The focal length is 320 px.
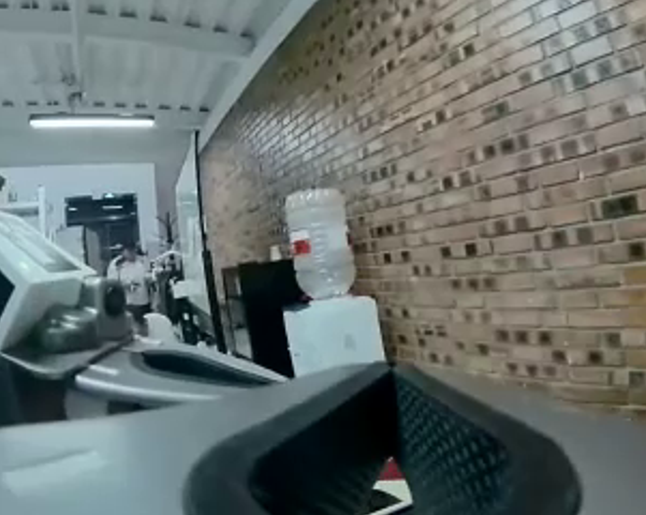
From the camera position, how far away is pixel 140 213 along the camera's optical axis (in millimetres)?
3872

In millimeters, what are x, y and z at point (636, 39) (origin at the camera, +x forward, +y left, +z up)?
(437, -737, 512)

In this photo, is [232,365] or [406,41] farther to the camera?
[406,41]

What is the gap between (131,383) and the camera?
0.423 ft

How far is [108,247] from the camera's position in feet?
12.626

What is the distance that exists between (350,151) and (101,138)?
3505 mm

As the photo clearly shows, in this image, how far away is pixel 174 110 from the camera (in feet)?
11.762

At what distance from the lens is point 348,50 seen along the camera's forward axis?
4.390 feet

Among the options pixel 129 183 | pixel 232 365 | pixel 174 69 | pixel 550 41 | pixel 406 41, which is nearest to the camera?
pixel 232 365

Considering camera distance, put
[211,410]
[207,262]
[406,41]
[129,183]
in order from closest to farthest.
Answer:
[211,410] < [406,41] < [207,262] < [129,183]

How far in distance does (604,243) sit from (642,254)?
10.4cm

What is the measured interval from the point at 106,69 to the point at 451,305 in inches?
134.37

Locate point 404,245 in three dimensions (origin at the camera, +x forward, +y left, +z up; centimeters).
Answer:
(125.5, -31.9, 4.3)

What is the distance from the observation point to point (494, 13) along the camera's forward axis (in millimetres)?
733

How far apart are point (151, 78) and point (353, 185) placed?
2697 millimetres

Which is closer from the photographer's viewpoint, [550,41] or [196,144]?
[550,41]

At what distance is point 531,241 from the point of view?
2.664 feet

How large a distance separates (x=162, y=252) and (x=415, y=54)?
150.54 inches

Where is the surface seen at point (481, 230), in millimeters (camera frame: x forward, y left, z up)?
(950, -503, 77)

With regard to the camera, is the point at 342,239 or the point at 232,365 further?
the point at 342,239

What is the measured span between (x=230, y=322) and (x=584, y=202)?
183.2 centimetres

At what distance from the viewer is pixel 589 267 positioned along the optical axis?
683 mm

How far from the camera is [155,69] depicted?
8.867 feet
